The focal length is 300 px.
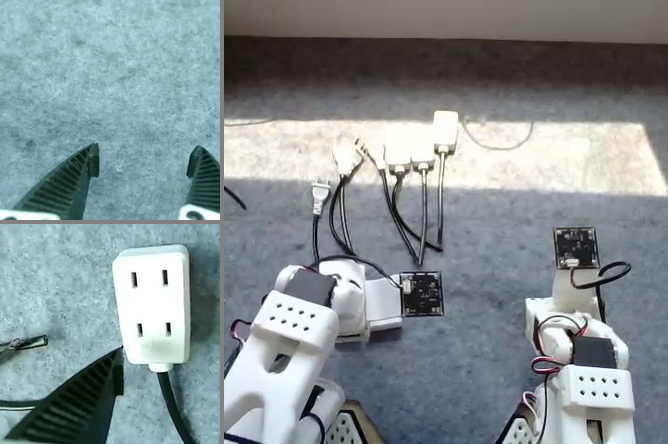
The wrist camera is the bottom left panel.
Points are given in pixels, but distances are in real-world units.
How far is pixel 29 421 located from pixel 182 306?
68mm

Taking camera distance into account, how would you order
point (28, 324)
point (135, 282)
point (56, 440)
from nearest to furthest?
1. point (56, 440)
2. point (135, 282)
3. point (28, 324)

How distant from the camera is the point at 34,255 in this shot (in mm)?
148

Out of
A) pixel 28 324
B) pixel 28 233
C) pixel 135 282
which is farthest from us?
pixel 28 324

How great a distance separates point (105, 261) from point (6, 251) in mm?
51

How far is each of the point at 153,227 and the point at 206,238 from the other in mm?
23

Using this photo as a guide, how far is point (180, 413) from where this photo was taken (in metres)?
0.161

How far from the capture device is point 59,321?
160 millimetres

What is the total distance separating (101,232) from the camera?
0.133 meters

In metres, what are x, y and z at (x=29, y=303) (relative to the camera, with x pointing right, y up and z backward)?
(-0.042, 0.016, -0.160)

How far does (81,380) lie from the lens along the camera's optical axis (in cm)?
11.0

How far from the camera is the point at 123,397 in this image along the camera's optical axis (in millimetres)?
167

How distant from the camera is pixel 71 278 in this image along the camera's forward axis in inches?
5.79

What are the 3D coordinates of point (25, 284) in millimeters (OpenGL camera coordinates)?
(-43, 25, -156)

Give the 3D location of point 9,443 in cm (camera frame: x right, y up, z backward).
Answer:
(-2.5, -2.8, -8.1)

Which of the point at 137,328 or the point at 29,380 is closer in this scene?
the point at 137,328

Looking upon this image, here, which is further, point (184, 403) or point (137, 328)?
point (184, 403)

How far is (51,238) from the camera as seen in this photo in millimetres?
142

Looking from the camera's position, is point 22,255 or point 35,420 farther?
point 22,255

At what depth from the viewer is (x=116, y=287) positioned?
0.400 feet

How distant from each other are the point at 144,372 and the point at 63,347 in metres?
0.046

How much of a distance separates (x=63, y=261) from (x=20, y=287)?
1.15 inches
